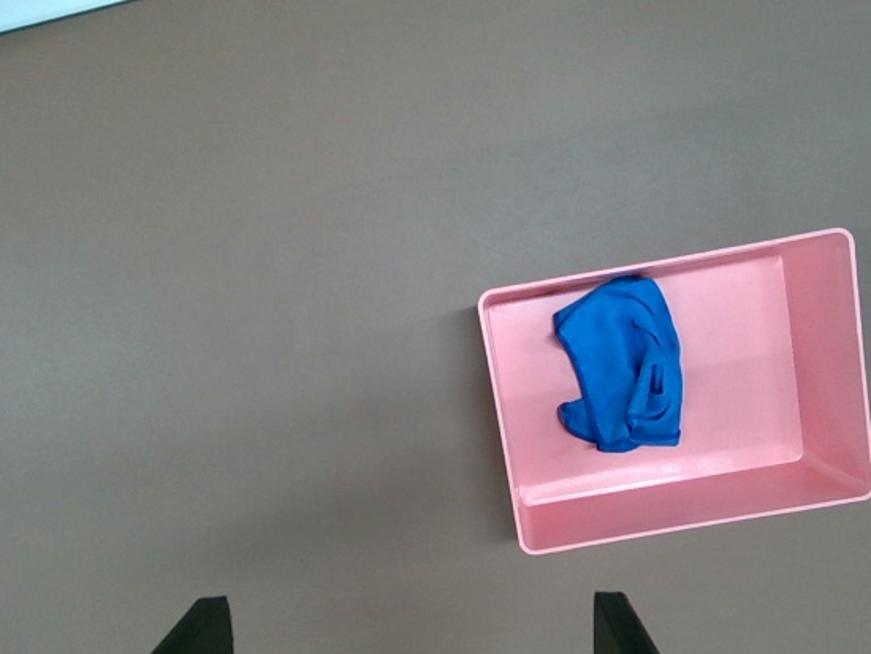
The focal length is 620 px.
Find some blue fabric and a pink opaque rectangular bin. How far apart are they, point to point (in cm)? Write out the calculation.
Blue fabric: at (616, 333), depth ≈ 59.6 cm
Pink opaque rectangular bin: at (764, 312), depth ≈ 61.7 cm
Gap in the image plane ≈ 15.8 cm
Depth gap = 61.7 - 59.6 = 2.1 cm
Straight-line distance = sqrt(gap in the image plane^2 + depth gap^2) = sqrt(15.8^2 + 2.1^2) = 15.9 cm
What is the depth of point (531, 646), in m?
0.67
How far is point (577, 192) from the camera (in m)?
0.61
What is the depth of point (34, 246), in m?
0.63
